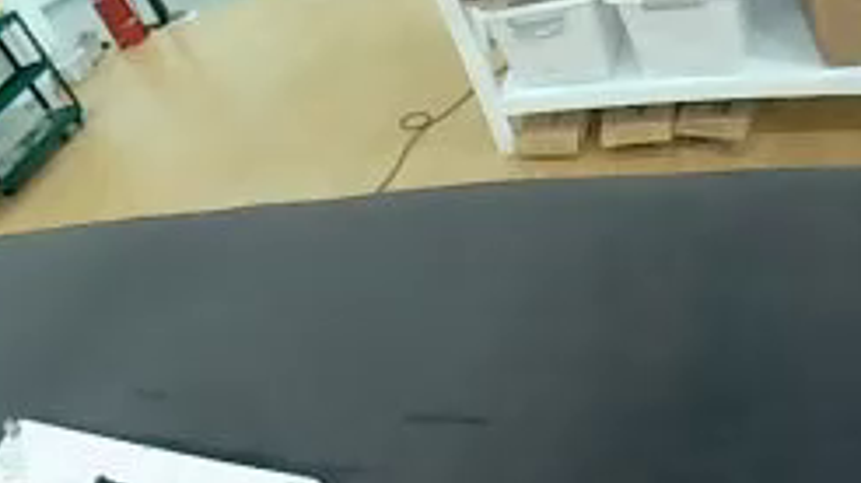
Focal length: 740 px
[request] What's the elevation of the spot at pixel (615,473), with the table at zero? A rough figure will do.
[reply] About 0 inches.
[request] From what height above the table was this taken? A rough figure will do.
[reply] About 11 inches.
